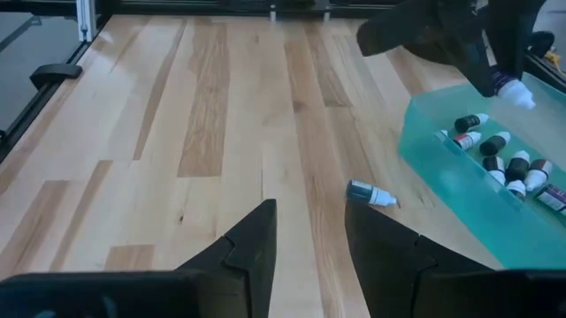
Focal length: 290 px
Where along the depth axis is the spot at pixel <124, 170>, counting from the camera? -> The spot at pixel <124, 170> sits about 30.3 centimetres away.
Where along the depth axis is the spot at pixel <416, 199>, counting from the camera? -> The spot at pixel <416, 199> sits about 29.8 centimetres away.
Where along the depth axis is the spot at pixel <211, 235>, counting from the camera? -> The spot at pixel <211, 235> sits about 26.0 centimetres away.
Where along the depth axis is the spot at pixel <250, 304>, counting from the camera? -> The spot at pixel <250, 304> sits about 6.4 centimetres away.
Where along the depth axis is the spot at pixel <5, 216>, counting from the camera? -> The spot at pixel <5, 216> sits about 26.1 centimetres away.
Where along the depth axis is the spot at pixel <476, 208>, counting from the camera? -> The spot at pixel <476, 208> sits about 26.0 centimetres away.
